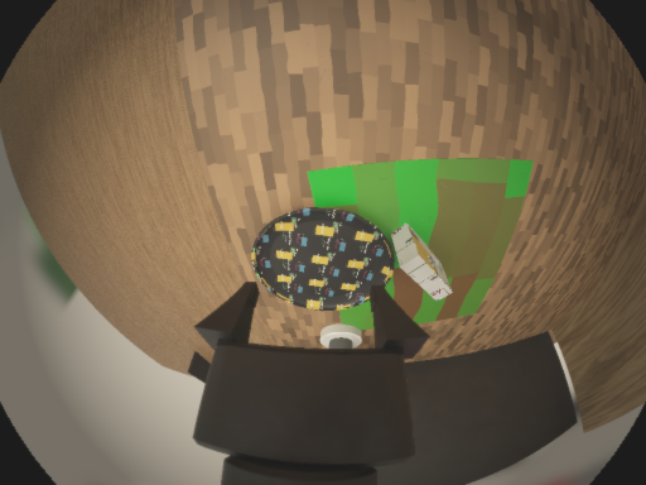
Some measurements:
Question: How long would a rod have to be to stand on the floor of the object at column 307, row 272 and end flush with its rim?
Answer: ~1.1cm

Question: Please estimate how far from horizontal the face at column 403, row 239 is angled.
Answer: ~90°

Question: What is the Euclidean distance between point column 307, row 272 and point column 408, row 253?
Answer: ~15.5cm

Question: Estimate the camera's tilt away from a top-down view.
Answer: ~40°

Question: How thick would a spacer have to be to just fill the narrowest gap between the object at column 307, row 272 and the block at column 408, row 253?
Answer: ~0.5cm

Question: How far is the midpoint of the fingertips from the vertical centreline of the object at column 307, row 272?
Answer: ~11.3cm

